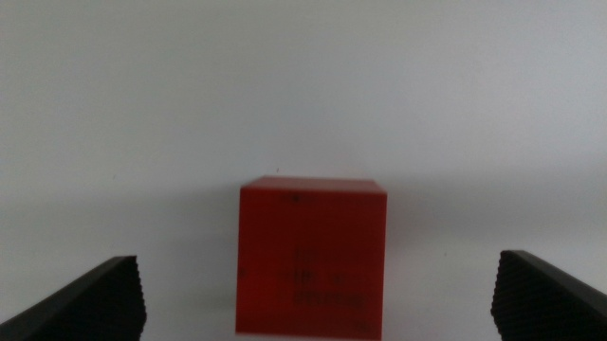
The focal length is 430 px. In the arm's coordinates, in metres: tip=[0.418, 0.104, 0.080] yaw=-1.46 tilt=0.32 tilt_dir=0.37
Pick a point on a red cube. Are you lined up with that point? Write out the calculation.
Red cube: pixel (313, 232)
Going straight down, the gripper lands at: (330, 253)
Offset right in the image ≈ -0.006 m
Offset up in the image ≈ 0.007 m
Image right, in the arm's axes = (cos(yaw), sin(yaw)) = (cos(-1.46), sin(-1.46)) = (0.111, -0.994)
Image up, in the arm's axes = (-sin(yaw), cos(yaw)) = (0.994, 0.111)
Move = offset right * image right + offset up * image up = -0.006 * (0.111, -0.994) + 0.007 * (0.994, 0.111) = (0.006, 0.007) m
New position = tip + move = (0.418, 0.104) + (0.006, 0.007) = (0.424, 0.111) m
Length of the move = sqrt(0.006^2 + 0.007^2) = 0.009 m
Lined up (within 0.02 m)? 0.009 < 0.02, so yes
